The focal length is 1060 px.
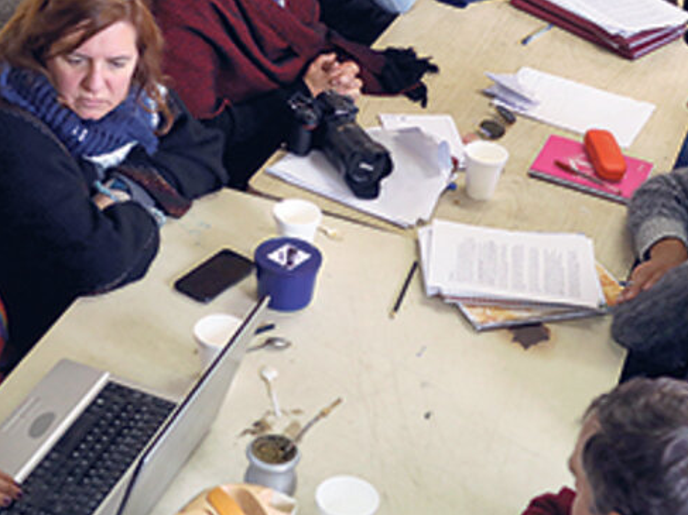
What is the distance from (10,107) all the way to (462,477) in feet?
3.78

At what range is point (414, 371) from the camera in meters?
1.96

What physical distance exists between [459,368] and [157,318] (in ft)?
1.88

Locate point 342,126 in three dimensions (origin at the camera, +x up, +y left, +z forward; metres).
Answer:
(0.31, 0.00, 2.48)

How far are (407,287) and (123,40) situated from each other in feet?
2.64

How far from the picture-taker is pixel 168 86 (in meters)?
2.60

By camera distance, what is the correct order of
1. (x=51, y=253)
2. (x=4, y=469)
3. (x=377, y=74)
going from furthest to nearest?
(x=377, y=74) > (x=51, y=253) > (x=4, y=469)

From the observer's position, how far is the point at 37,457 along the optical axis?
166 centimetres

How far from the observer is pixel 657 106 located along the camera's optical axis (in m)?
2.97

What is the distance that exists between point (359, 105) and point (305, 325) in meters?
0.93

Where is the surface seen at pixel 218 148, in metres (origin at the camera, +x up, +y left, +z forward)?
(0.27, 0.31, 2.59)

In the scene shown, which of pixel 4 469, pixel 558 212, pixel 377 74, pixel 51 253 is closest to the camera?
pixel 4 469

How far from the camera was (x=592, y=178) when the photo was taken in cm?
258

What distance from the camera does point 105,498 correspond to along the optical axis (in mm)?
1612

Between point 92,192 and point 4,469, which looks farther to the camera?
point 92,192

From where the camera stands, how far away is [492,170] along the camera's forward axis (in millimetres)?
2409

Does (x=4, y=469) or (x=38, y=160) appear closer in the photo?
(x=4, y=469)

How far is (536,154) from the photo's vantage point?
267 cm

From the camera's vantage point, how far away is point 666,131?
2.86m

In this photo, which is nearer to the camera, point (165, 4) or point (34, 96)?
point (34, 96)

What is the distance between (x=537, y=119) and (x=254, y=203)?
0.87 m

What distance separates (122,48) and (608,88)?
57.0 inches

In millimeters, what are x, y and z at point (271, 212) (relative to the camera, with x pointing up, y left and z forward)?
(99, 157, 2311)
